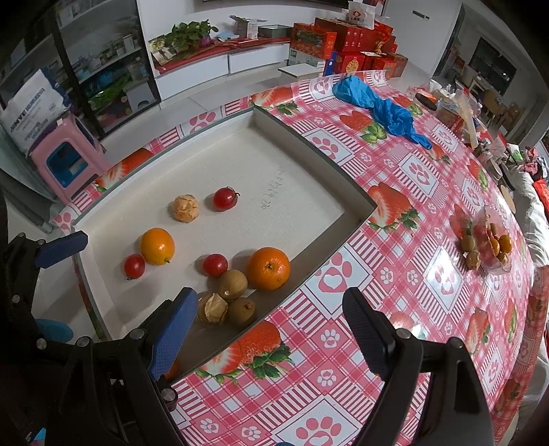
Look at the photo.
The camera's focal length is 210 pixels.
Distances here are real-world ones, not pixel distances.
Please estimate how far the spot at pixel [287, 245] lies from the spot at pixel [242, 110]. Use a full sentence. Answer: The spot at pixel [287, 245] and the spot at pixel [242, 110] sit about 18.9 centimeters from each other.
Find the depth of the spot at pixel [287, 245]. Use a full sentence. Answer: Looking through the camera, the spot at pixel [287, 245] is about 21.2 centimeters away.
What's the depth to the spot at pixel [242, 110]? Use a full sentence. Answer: Looking through the camera, the spot at pixel [242, 110] is about 24.7 centimeters away.
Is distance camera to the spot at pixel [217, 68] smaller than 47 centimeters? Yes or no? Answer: No.
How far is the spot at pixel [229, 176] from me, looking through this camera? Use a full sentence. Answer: In this image, the depth of the spot at pixel [229, 176] is roughly 24.1 centimeters.
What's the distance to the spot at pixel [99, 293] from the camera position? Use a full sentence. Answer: The spot at pixel [99, 293] lies at roughly 16.2 centimeters from the camera.
